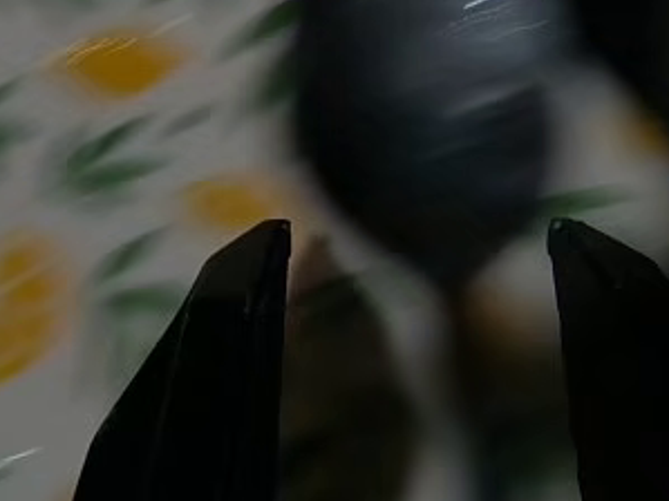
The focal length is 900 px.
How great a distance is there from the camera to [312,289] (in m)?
0.14

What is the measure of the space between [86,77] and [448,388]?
3.08 inches

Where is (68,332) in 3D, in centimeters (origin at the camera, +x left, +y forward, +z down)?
(3.9, 13.4, 1.2)

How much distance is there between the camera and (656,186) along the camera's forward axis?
13.8cm

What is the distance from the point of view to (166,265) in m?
0.14

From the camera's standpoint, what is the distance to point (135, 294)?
0.14 meters

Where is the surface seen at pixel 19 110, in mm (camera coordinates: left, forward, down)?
(52, 148, -23)

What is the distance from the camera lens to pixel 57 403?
5.11 inches

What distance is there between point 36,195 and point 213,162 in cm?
2.9

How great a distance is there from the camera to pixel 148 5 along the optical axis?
153mm

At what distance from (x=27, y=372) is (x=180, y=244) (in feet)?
0.09

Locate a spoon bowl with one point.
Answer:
[423,48]

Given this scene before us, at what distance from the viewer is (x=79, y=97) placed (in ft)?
0.49

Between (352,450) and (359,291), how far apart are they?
23 mm

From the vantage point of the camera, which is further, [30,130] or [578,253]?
[30,130]

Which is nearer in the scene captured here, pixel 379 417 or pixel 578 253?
pixel 578 253

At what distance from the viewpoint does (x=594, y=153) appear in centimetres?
13.5
